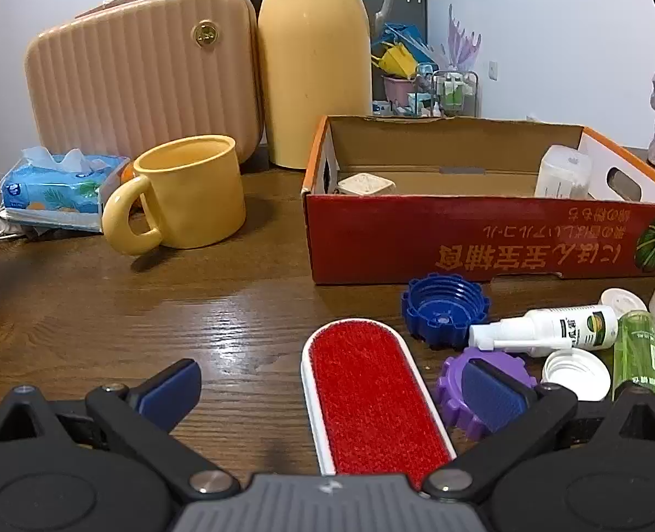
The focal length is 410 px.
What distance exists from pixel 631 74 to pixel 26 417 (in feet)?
4.117

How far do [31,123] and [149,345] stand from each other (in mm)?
3110

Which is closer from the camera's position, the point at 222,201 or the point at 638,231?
the point at 638,231

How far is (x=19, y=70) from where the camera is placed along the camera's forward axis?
81.96 inches

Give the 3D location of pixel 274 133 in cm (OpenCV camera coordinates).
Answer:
(-6.6, -16.2, 48.4)

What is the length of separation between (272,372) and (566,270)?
0.226m

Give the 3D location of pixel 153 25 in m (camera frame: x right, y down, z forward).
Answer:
(-0.198, -0.271, 0.376)

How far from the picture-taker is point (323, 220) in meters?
0.262

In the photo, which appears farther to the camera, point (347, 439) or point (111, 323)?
point (111, 323)

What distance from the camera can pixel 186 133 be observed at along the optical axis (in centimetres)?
45.4

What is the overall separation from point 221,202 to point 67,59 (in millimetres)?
302

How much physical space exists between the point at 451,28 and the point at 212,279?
2429 millimetres

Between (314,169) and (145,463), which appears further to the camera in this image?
(314,169)

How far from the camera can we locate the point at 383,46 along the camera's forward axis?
8.102 feet

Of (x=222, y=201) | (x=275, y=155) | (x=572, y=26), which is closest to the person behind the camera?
(x=222, y=201)

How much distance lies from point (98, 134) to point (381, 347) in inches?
17.47

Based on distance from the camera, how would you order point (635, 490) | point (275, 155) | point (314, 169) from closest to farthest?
1. point (635, 490)
2. point (314, 169)
3. point (275, 155)

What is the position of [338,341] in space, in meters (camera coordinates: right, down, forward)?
(0.006, 0.039, 0.208)

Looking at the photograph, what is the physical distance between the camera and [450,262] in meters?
0.275

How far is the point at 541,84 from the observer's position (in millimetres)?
1271

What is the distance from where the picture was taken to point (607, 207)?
0.239 metres

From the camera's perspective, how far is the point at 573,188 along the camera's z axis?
254mm

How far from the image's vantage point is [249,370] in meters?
0.231
